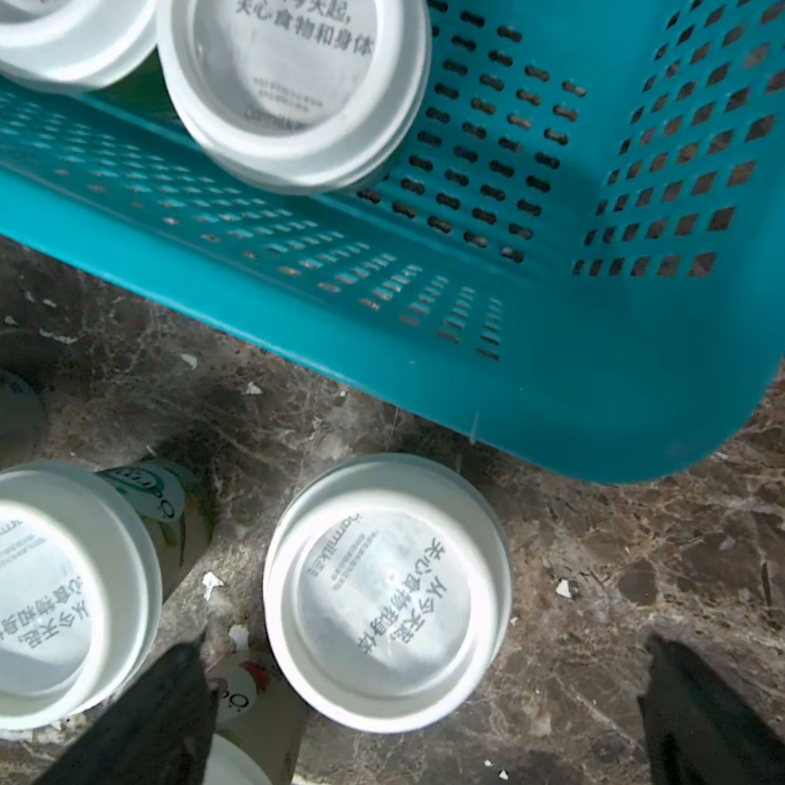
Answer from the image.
**Do you know how wide the yogurt cup seen at (387, 556) is?**
0.069 metres.

